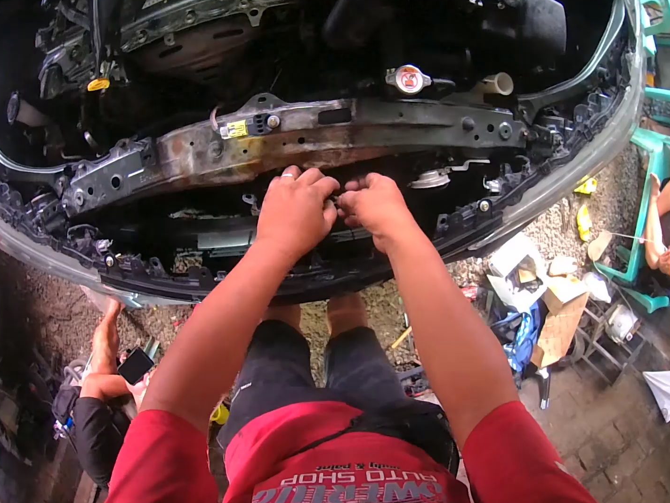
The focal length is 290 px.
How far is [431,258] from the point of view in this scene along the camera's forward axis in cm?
34.5

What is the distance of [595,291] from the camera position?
129.7 centimetres

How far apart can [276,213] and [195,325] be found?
0.576 feet

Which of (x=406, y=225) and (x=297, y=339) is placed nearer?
(x=406, y=225)

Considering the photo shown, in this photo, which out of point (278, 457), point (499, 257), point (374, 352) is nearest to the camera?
point (278, 457)

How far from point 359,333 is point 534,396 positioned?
1600 millimetres

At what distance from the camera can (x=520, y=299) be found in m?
1.357

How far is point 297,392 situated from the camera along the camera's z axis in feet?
1.751

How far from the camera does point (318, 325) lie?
1.375 m

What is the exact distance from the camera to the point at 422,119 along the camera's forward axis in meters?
0.384

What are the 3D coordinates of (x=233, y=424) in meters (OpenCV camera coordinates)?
(-0.205, 0.336, 0.473)

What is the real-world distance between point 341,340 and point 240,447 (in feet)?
1.248

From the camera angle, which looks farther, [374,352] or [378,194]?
[374,352]

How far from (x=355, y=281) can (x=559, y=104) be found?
1.778 ft

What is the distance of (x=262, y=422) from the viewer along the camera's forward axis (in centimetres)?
45.2

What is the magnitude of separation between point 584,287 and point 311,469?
1.901m

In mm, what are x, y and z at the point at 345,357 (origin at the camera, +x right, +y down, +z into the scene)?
(23, 261, 682)

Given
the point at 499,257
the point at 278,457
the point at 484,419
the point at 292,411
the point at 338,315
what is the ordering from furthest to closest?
the point at 499,257, the point at 338,315, the point at 292,411, the point at 278,457, the point at 484,419

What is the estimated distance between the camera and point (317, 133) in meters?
0.388

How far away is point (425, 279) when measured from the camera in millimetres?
344

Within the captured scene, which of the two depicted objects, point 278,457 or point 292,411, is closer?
point 278,457

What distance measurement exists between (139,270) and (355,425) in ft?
1.383

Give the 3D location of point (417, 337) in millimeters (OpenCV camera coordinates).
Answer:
(104, 108, 345)
